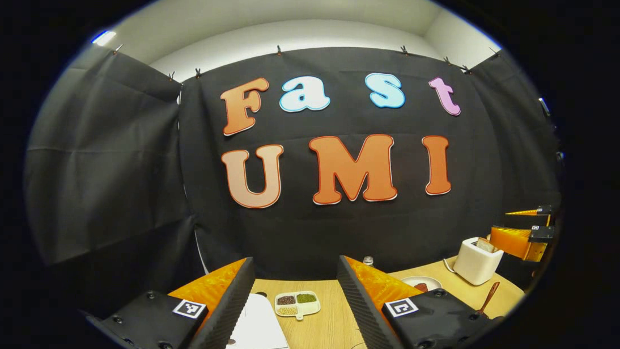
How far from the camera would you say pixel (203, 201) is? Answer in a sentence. Relative to the camera, pixel (203, 201) sits at a depth of 901 mm.
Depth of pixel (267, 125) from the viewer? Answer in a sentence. The camera sees pixel (267, 125) at a depth of 850 mm.
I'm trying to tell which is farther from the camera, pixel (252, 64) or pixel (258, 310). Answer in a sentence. Comparing how far pixel (252, 64) and pixel (258, 310) are from the camera, the farther is pixel (252, 64).
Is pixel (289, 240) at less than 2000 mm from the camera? yes
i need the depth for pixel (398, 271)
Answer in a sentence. From the viewpoint of this photo, pixel (398, 271) is 658 mm away.
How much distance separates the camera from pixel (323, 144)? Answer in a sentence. From where the picture was taken, pixel (323, 144) is about 780 mm away.
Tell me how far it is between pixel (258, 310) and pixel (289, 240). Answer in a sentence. From pixel (258, 310) to pixel (289, 240) it is 481 mm.
